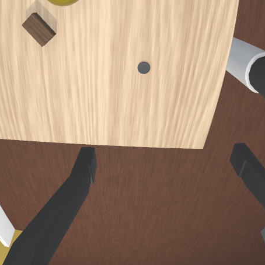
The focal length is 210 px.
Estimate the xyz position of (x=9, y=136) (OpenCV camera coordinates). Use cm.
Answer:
(-29.8, 1.1, 45.0)

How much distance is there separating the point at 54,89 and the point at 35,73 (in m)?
0.05

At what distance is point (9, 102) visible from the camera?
0.40m

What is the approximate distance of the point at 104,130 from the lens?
17.66 inches

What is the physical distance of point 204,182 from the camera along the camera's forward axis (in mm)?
1637

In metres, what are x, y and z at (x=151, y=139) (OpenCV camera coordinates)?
(0.042, 0.016, 0.468)

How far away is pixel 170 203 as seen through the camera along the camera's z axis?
1.78 metres

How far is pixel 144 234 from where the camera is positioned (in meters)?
2.11

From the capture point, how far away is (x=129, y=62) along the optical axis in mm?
367

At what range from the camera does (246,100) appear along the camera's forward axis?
4.009 feet

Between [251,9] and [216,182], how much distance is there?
4.380ft

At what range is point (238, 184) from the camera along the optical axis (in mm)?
1691

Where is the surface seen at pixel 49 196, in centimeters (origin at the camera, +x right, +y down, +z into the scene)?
(-71.9, 55.8, 168.6)

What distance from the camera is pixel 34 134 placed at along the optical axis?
45.0 cm

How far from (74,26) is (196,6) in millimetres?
216
